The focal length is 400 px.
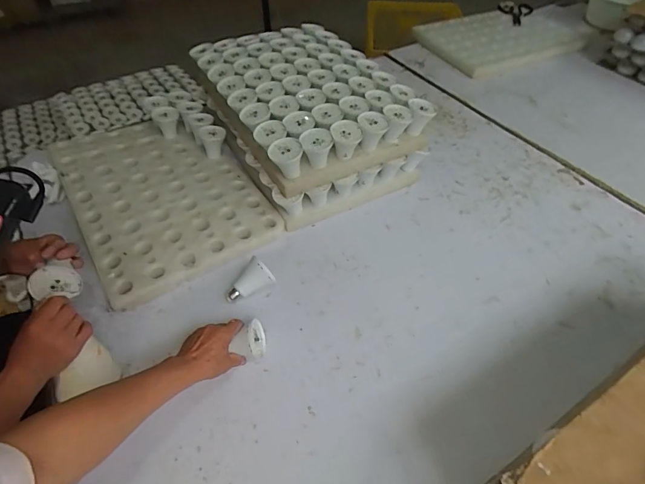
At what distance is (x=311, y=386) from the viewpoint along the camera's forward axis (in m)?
0.642

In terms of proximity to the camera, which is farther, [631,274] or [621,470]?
[631,274]

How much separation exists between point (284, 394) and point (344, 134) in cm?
49.5

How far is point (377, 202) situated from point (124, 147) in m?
0.655

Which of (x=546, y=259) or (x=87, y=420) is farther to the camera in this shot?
(x=546, y=259)

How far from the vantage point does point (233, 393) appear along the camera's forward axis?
2.074 ft

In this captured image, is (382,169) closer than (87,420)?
No

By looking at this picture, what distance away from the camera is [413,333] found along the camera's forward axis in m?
0.703

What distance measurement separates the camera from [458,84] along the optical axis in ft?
4.461

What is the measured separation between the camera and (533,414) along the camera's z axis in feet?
1.968

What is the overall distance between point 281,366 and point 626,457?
46.0cm

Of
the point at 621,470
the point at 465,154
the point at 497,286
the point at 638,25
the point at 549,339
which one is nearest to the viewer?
the point at 621,470

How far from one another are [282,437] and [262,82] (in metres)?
0.746

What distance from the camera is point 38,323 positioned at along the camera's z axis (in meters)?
0.537

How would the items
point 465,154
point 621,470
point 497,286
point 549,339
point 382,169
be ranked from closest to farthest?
point 621,470 < point 549,339 < point 497,286 < point 382,169 < point 465,154

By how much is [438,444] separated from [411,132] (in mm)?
625

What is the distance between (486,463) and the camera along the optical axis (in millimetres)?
554

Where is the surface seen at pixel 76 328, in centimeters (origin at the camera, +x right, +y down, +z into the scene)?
(-35.1, 12.3, 56.8)

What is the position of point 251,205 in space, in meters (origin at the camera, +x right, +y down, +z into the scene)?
(-0.159, -0.082, 0.887)

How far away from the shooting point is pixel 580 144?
3.672ft

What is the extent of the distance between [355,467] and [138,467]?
1.008 ft

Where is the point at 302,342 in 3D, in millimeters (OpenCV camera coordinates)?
(-35, 176, 698)

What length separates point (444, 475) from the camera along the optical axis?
0.553 meters
